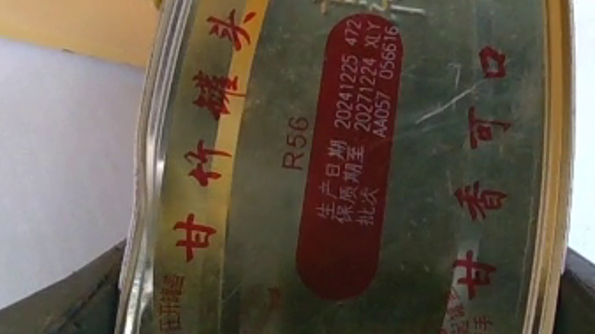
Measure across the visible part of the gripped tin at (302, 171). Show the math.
Actual size ≈ 7.2 cm
Opposite edges: (140, 155), (567, 197)
Size in the image = √((567 − 140)² + (197 − 155)²) = 429 px
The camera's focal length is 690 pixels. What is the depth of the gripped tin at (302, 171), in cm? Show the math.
Depth = focal length × actual size / size in the image = 690 × 7.2 / 429 = 11.6 cm
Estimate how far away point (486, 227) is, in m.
0.115
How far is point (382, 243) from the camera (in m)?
0.115
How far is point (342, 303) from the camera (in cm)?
11.2
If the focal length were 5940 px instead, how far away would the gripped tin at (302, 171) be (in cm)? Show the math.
Depth = focal length × actual size / size in the image = 5940 × 7.2 / 429 = 99.7 cm
